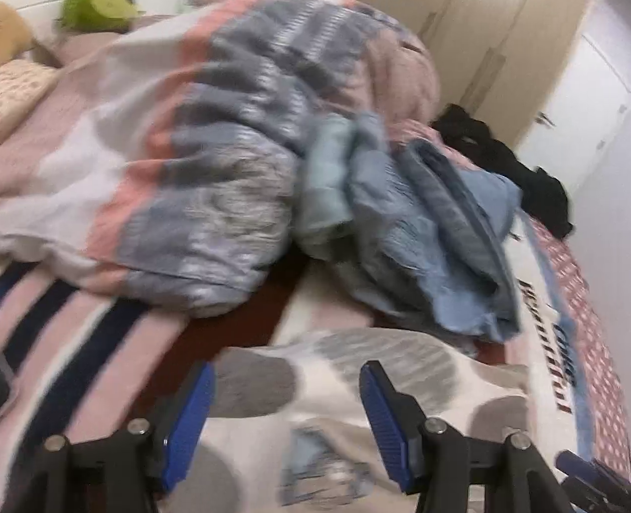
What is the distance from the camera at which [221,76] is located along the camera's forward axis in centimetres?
24.8

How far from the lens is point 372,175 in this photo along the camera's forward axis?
9.82 inches

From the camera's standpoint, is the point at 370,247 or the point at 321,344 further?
the point at 370,247

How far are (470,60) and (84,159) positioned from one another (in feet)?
6.700

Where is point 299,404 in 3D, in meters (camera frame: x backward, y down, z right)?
(-0.174, 0.091, -0.009)

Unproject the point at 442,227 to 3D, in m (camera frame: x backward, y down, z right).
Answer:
(-0.325, -0.035, 0.144)

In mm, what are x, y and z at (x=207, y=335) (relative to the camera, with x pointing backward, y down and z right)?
(-231, 64, -87)

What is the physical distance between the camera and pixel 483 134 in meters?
0.990

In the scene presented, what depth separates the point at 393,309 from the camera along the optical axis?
0.977 ft

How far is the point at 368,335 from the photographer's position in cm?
22.6

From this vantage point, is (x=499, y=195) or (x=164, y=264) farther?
(x=499, y=195)

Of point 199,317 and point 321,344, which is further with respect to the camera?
point 199,317

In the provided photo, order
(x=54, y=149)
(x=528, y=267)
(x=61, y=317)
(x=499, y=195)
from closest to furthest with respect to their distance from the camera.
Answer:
(x=61, y=317) < (x=54, y=149) < (x=499, y=195) < (x=528, y=267)

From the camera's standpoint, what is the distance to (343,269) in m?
0.270

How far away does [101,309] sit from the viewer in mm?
208

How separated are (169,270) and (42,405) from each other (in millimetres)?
151

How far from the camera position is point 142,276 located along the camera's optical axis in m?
0.207

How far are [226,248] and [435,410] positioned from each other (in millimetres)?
207

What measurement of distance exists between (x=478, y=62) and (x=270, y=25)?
1.817 meters

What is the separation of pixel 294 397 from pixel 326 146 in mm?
218

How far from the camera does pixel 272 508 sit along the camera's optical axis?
0.430 feet

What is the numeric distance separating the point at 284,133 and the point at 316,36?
18.1 cm

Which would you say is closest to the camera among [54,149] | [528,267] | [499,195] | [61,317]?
[61,317]
